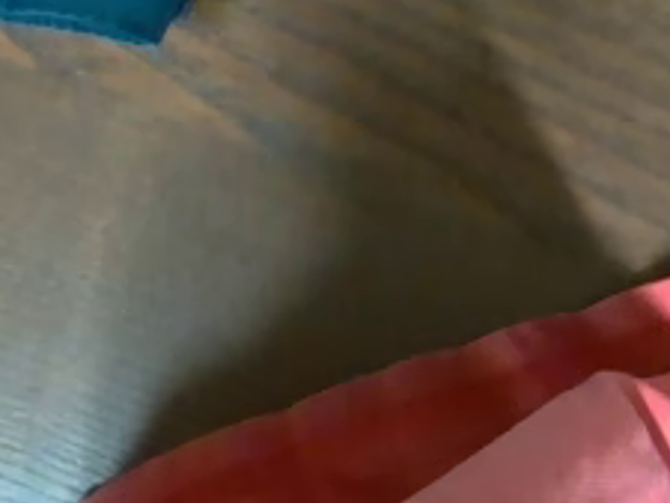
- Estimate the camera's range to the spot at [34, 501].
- Roughly 284 mm
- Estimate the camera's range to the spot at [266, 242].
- Roughly 300 mm
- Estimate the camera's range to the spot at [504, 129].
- Roughly 311 mm
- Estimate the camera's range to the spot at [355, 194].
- Roughly 304 mm
